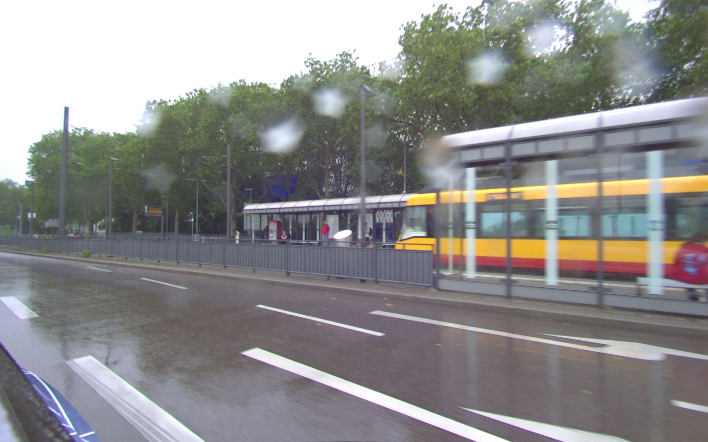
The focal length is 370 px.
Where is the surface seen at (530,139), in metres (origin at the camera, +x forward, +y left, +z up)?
(6.42, -3.18, 1.37)

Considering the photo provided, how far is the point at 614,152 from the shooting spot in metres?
7.11

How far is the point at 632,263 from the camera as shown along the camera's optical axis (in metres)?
10.8

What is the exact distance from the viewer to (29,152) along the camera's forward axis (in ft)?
242

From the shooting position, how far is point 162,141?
40644mm

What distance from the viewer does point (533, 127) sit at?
660 centimetres

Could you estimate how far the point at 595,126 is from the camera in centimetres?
585

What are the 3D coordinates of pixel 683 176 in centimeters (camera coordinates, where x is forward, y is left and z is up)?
(1022, -932, 117)

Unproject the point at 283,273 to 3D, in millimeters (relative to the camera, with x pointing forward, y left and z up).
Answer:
(9972, 1761, -1403)

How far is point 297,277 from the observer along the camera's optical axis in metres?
9.74

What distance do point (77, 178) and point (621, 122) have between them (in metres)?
80.1

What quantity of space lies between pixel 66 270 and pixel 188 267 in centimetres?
1244

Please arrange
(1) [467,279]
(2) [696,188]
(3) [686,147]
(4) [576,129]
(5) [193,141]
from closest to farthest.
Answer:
(4) [576,129], (3) [686,147], (1) [467,279], (2) [696,188], (5) [193,141]

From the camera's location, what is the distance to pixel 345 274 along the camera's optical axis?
344 inches

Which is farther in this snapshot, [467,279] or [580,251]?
[580,251]

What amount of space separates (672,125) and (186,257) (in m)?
13.2

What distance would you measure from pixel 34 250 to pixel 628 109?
31030 millimetres

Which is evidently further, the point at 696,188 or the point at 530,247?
the point at 530,247

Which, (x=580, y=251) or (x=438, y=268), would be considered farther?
(x=580, y=251)

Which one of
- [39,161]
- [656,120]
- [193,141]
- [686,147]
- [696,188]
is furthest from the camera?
[39,161]

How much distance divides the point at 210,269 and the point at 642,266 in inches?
516

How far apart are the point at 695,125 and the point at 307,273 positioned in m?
7.80

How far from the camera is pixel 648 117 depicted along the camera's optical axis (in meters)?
5.57
